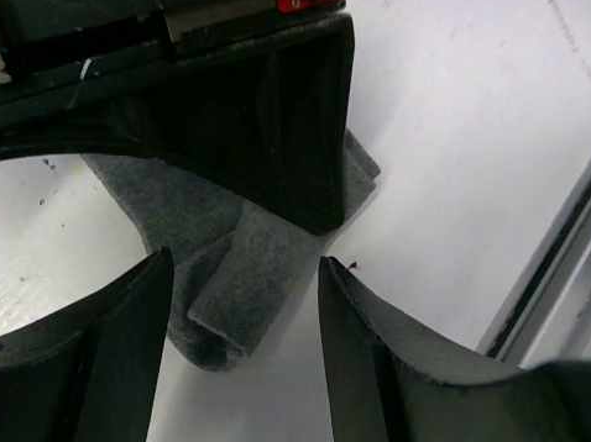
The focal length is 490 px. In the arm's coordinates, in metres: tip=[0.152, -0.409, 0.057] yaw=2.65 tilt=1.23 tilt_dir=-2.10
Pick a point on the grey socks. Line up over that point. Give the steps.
Grey socks: at (241, 267)
Spot straight below the gripper: (239, 282)
Error right in the picture ≈ 0.001 m
Error up in the picture ≈ 0.005 m
Picture right, in the arm's axes = (cos(yaw), sin(yaw)) = (cos(2.65), sin(2.65)) = (-0.882, 0.472)
Picture up, in the arm's axes = (-sin(yaw), cos(yaw)) = (-0.472, -0.882)
Move = error right * picture right + error up * picture up = 0.001 * (-0.882, 0.472) + 0.005 * (-0.472, -0.882) = (-0.003, -0.004) m
New position = tip + move = (0.152, -0.409) + (-0.003, -0.004) = (0.149, -0.413) m
Length of the move = sqrt((-0.003)^2 + (-0.004)^2) = 0.005 m
Lined up to begin with (within 0.02 m)? 0.005 < 0.02, so yes
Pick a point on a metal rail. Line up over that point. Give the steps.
Metal rail: at (581, 230)
Spot straight below the gripper: (239, 282)
Error right in the picture ≈ 0.148 m
Error up in the picture ≈ 0.028 m
Picture right, in the arm's axes = (cos(yaw), sin(yaw)) = (cos(2.65), sin(2.65)) = (-0.882, 0.472)
Picture up, in the arm's axes = (-sin(yaw), cos(yaw)) = (-0.472, -0.882)
Move = error right * picture right + error up * picture up = 0.148 * (-0.882, 0.472) + 0.028 * (-0.472, -0.882) = (-0.144, 0.045) m
New position = tip + move = (0.152, -0.409) + (-0.144, 0.045) = (0.008, -0.364) m
Length of the move = sqrt((-0.144)^2 + 0.045^2) = 0.151 m
Lined up to begin with (within 0.02 m)? 0.151 >= 0.02, so no
